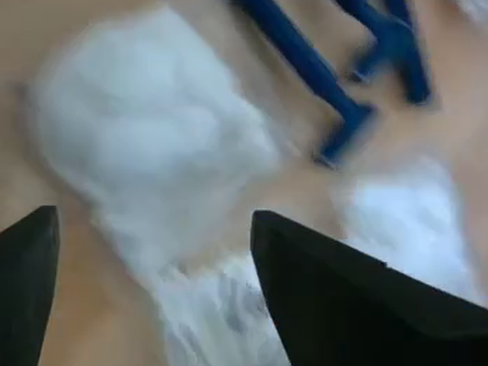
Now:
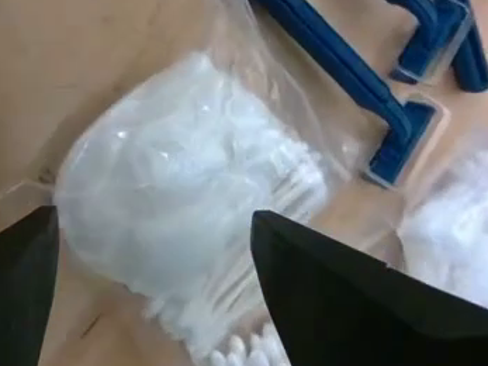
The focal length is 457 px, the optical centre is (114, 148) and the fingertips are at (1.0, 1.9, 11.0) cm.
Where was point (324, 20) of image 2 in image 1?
[284, 12]
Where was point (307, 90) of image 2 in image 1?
[265, 69]
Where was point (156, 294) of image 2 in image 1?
[106, 200]
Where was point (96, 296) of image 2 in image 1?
[48, 187]
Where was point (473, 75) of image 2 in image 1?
[416, 87]
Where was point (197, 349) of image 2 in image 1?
[140, 266]
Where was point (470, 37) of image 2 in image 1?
[415, 55]
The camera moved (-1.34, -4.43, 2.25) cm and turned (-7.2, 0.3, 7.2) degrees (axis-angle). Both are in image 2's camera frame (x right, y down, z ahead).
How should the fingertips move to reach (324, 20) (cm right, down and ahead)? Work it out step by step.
Match in image 1: (284, 12)
Lens distortion: small
Corrected for the turn = (284, 12) rotated by (7.2, -0.3, -7.2) degrees = (267, -74)
Disparity in y = -74 - 20 = -94 px
Pixels from centre = -74 - 148 = -222 px
Depth = (focal length * move down - pixels from centre * move ahead) / disparity = (457 * (-4.43) - (-222) * 2.25) / (-94) = (-2024.51 - (-499.5)) / (-94) = -1525.01 / (-94) = 16.2 cm
Right of the camera = (x - centre x) * depth / focal length = (324 - 114) * 16.2 / 457 = 7.4 cm
Down from the camera = (y - centre y) * depth / focal length = (20 - 148) * 16.2 / 457 = -4.5 cm
From the fingertips = (right, down, depth) - fingertips = (7.4, -4.5, 16.2) - (1.0, 1.9, 11.0) = (6.4, -6.4, 5.2) cm
Between the fingers? no
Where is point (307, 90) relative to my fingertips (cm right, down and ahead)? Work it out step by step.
Match in image 1: (265, 69)
Lens distortion: small
Corrected for the turn = (265, 69) rotated by (7.2, -0.3, -7.2) degrees = (252, -10)
Disparity in y = -10 - 90 = -100 px
Pixels from centre = -10 - 148 = -158 px
Depth = (focal length * move down - pixels from centre * move ahead) / disparity = (457 * (-4.43) - (-158) * 2.25) / (-100) = (-2024.51 - (-355.5)) / (-100) = -1669.01 / (-100) = 16.7 cm
Right of the camera = (x - centre x) * depth / focal length = (307 - 114) * 16.7 / 457 = 7.1 cm
Down from the camera = (y - centre y) * depth / focal length = (90 - 148) * 16.7 / 457 = -2.1 cm
From the fingertips = (right, down, depth) - fingertips = (7.1, -2.1, 16.7) - (1.0, 1.9, 11.0) = (6.1, -4.0, 5.7) cm
Between the fingers? no
